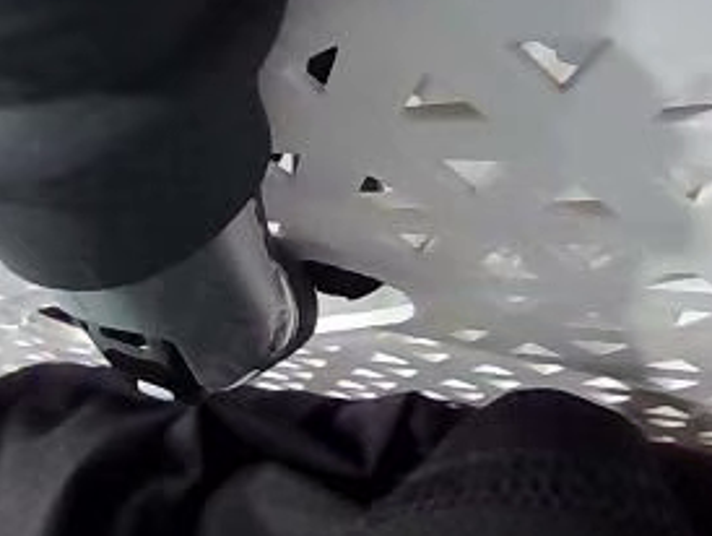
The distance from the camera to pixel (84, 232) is 6.8 cm.
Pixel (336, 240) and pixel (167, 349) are 2.6 cm apart.
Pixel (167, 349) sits 9.8 cm from the camera.
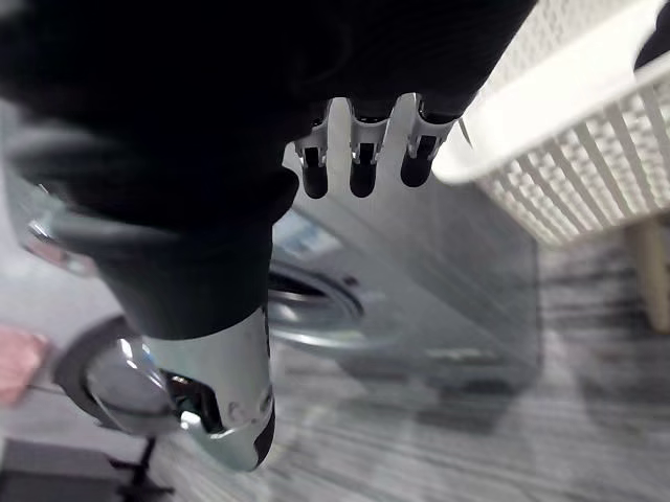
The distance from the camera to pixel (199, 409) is 7.8 cm.
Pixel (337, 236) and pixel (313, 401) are 81.1 cm apart.
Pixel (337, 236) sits 30.2 cm from the camera.
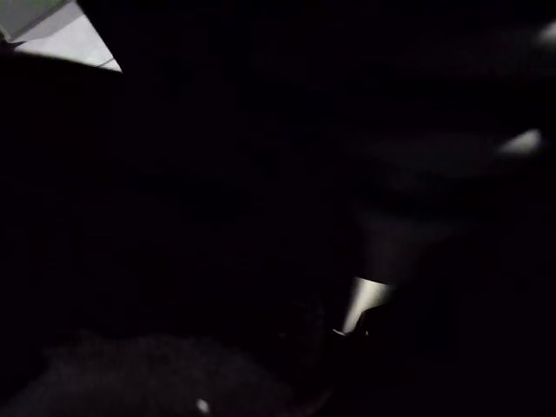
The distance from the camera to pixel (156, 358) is 10.8 cm.
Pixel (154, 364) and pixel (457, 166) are 18.6 cm apart.
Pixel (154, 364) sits 10.8 cm from the camera.
